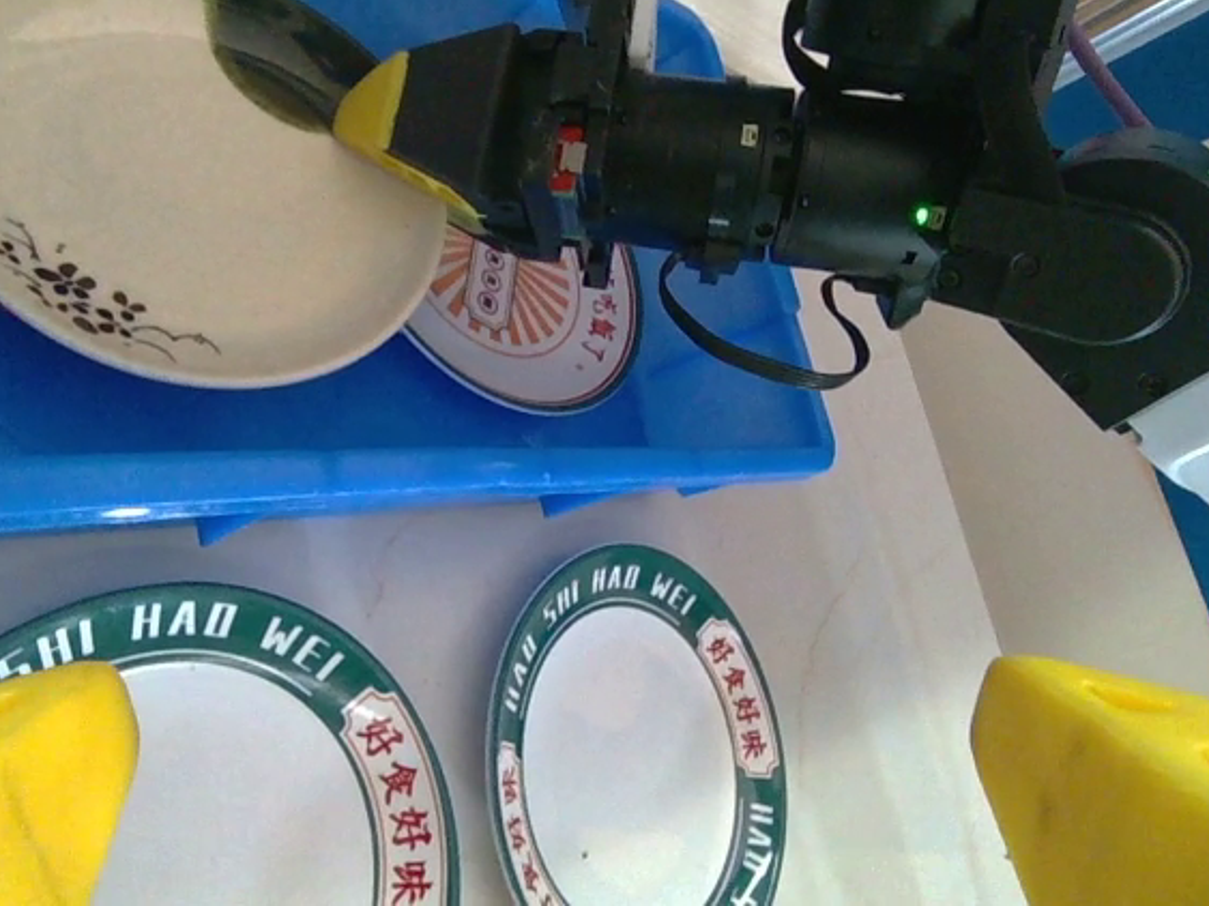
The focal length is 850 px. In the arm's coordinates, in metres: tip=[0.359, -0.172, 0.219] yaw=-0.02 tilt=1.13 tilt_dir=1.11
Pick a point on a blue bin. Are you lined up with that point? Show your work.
Blue bin: pixel (282, 488)
Going straight down, the gripper lands at: (54, 790)
Gap right in the picture ≈ 0.008 m
Gap up in the picture ≈ 0.059 m
Picture right, in the arm's axes = (cos(yaw), sin(yaw)) = (cos(-0.02), sin(-0.02)) = (1.000, -0.020)
Picture up, in the arm's axes = (-sin(yaw), cos(yaw)) = (0.020, 1.000)
Move = gap right * picture right + gap up * picture up = 0.008 * (1.000, -0.020) + 0.059 * (0.020, 1.000) = (0.009, 0.059) m
New position = tip + move = (0.359, -0.172) + (0.009, 0.059) = (0.368, -0.113) m
Length of the move = sqrt(0.009^2 + 0.059^2) = 0.060 m
Lined up (within 0.02 m)? 0.060 >= 0.02, so no
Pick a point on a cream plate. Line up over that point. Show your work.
Cream plate: pixel (175, 177)
Going straight down, the gripper lands at: (54, 790)
Gap right in the picture ≈ -0.020 m (measured in the arm's xy plane; from this camera angle, the point appears right of the landing spot)
Gap up in the picture ≈ 0.174 m
Picture right, in the arm's axes = (cos(yaw), sin(yaw)) = (cos(-0.02), sin(-0.02)) = (1.000, -0.020)
Picture up, in the arm's axes = (-sin(yaw), cos(yaw)) = (0.020, 1.000)
Move = gap right * picture right + gap up * picture up = -0.020 * (1.000, -0.020) + 0.174 * (0.020, 1.000) = (-0.017, 0.174) m
New position = tip + move = (0.359, -0.172) + (-0.017, 0.174) = (0.342, 0.002) m
Length of the move = sqrt((-0.017)^2 + 0.174^2) = 0.175 m
Lined up to begin with (within 0.02 m)? 0.175 >= 0.02, so no
